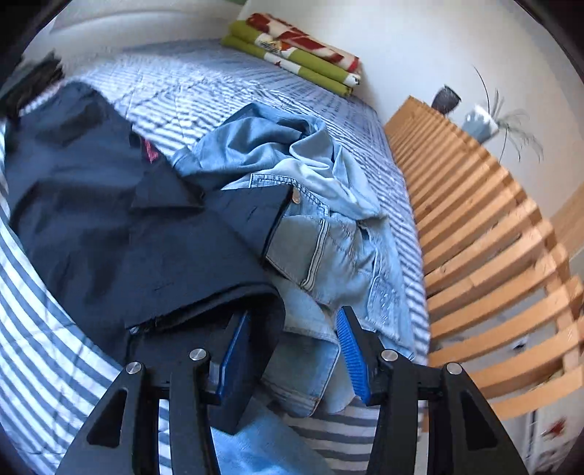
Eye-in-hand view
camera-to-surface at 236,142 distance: 28 cm
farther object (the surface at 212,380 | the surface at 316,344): The surface at 316,344
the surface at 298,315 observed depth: 15 cm
